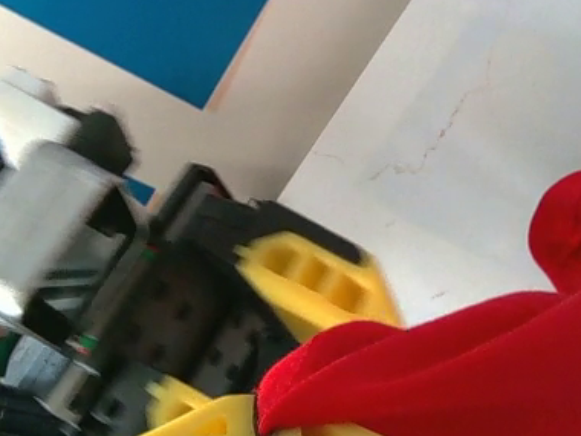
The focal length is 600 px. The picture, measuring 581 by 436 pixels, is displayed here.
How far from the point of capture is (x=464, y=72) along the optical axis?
0.560 m

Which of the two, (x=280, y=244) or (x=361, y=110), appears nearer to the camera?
(x=280, y=244)

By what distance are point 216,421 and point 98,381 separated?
0.394 feet

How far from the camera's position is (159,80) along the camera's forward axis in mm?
714

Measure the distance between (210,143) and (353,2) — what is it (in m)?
0.248

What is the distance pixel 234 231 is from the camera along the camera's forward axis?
195mm

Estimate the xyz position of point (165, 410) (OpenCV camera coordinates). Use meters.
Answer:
(-0.037, 0.057, 0.175)

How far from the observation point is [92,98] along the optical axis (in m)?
0.703

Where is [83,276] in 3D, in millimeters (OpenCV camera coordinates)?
(-60, 17, 172)

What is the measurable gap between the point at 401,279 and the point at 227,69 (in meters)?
0.357

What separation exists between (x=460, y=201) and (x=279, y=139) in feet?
1.134

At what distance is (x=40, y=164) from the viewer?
0.144 meters

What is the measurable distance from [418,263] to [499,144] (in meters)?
0.116

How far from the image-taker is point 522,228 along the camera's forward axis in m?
0.436

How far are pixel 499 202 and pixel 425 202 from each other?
0.080 metres

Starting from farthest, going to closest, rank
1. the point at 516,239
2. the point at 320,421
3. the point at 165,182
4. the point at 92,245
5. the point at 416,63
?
the point at 165,182, the point at 416,63, the point at 516,239, the point at 92,245, the point at 320,421

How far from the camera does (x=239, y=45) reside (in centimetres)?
71.9

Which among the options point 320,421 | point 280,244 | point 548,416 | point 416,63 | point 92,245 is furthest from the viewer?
point 416,63

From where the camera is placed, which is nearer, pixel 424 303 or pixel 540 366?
pixel 540 366

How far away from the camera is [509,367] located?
9.5 centimetres

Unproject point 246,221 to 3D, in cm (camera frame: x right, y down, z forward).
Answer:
(-1.4, 0.1, 19.6)

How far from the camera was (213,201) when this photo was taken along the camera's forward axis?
0.665ft

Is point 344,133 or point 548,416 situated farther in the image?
point 344,133
